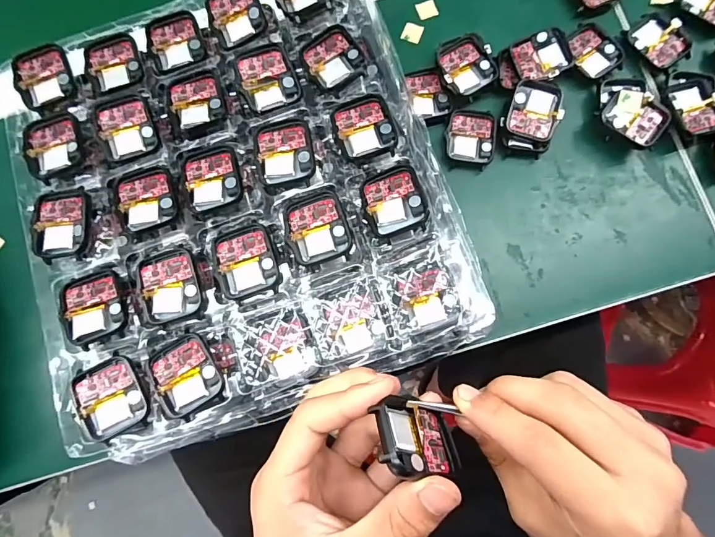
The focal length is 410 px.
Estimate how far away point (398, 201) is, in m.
0.25
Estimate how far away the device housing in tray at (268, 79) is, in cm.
27.4
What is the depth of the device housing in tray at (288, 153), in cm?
26.3
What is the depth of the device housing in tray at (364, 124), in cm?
26.4
